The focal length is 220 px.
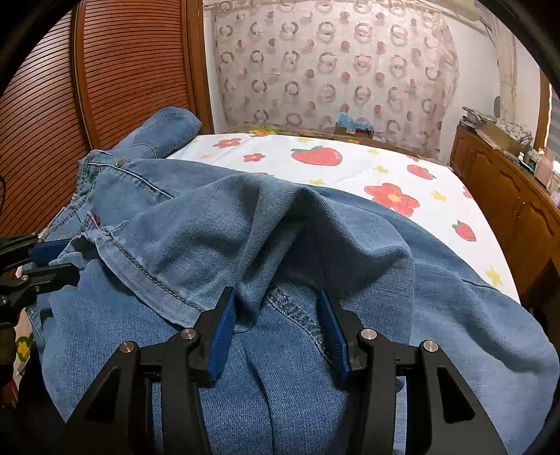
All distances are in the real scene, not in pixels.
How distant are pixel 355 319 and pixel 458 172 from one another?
2.101 meters

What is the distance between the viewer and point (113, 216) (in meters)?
0.146

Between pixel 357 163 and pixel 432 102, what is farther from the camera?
pixel 432 102

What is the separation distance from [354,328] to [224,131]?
7.919 ft

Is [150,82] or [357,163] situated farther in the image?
[150,82]

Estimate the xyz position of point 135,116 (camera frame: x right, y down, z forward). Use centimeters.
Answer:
(-66.2, -56.0, 72.1)

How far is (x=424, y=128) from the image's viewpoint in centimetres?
142.8

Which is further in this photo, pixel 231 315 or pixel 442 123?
pixel 442 123

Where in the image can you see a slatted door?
[105,77]

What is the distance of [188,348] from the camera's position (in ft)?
0.211

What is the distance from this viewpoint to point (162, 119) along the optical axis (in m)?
0.364

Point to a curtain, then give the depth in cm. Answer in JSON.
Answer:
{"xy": [332, 63], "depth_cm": 135.9}

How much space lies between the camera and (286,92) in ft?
5.434

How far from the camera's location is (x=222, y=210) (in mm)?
112

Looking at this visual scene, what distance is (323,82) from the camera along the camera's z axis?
1.507 metres

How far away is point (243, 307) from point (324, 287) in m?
0.041

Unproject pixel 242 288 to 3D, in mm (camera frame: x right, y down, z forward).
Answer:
(-18, 24, 101)

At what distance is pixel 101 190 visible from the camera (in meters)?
0.154

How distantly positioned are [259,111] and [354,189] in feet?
6.638
